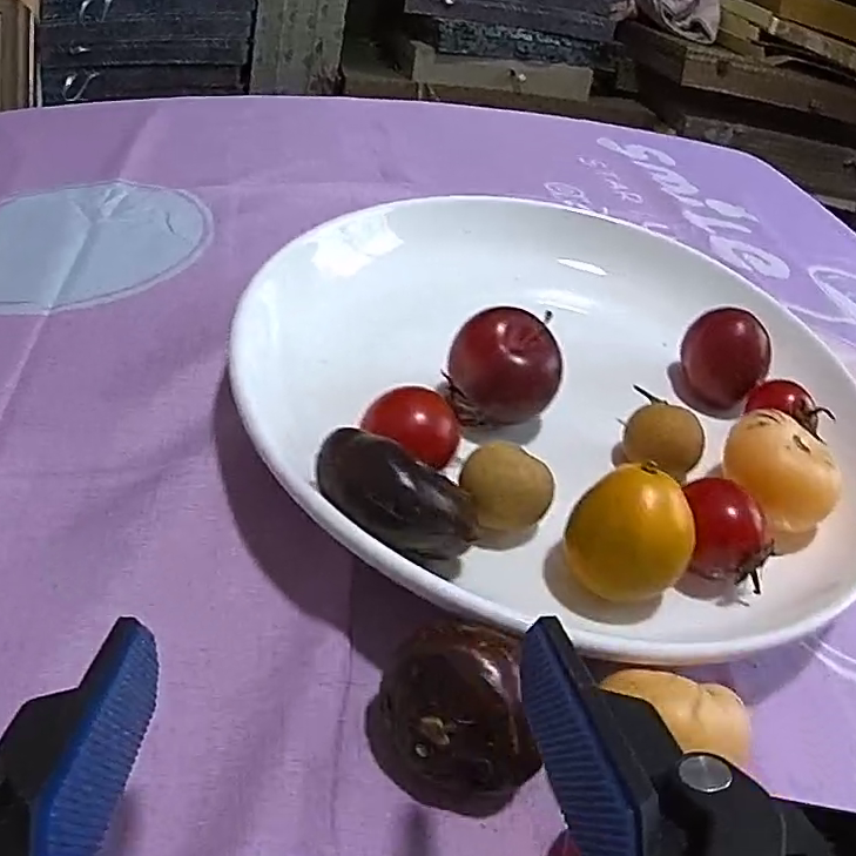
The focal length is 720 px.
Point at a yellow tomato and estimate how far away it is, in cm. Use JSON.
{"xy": [629, 531], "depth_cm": 18.2}
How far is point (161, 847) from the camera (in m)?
0.148
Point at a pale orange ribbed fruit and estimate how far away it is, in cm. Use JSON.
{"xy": [784, 467], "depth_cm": 20.5}
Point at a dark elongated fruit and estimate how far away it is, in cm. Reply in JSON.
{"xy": [397, 492], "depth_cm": 18.0}
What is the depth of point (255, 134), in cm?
50.0
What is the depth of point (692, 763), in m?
0.073
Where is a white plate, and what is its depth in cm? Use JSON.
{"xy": [397, 267], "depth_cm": 31.3}
